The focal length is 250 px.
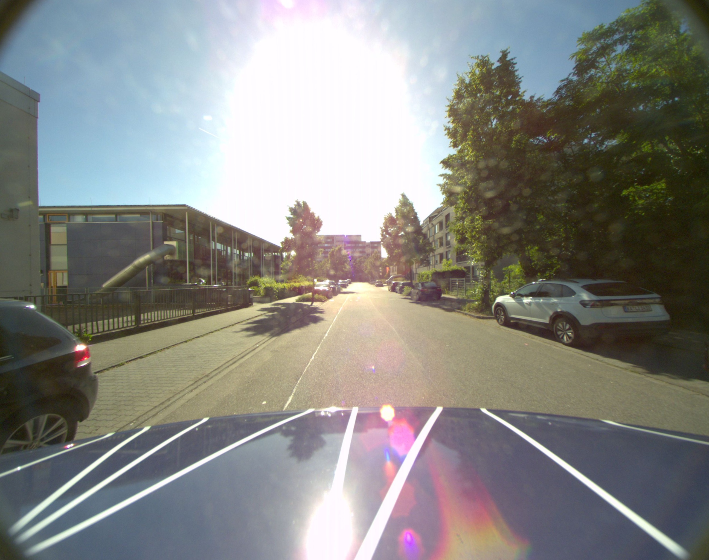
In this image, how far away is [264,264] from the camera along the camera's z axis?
111ft

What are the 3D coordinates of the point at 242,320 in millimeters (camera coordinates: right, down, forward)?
(-4635, 1550, 10200)

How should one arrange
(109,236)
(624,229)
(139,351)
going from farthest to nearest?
(109,236) > (624,229) > (139,351)

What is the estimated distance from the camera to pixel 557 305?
5947mm

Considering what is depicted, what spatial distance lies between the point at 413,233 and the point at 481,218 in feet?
43.9

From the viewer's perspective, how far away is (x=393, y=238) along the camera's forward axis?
78.2ft

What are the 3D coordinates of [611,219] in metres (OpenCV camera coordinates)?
(8.32, -2.05, 8.11)

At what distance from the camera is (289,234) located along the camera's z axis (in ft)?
61.5

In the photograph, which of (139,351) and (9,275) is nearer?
(139,351)

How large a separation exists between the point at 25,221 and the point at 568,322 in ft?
54.9

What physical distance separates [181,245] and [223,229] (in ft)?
20.0

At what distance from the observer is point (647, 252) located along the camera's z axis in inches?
316

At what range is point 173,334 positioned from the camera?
7.74m

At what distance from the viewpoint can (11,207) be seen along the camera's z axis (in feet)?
27.0

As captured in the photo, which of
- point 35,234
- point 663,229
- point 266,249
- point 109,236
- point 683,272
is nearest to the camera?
point 683,272

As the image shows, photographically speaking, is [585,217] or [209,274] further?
[209,274]

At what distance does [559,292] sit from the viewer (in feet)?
20.3

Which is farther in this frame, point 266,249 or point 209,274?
point 266,249

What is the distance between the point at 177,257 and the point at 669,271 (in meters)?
24.8

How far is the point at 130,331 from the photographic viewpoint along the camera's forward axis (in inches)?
280

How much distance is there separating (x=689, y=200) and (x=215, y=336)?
44.8 feet

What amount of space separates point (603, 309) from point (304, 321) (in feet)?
30.1

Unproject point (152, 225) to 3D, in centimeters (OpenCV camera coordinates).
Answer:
(-1495, -421, 1831)
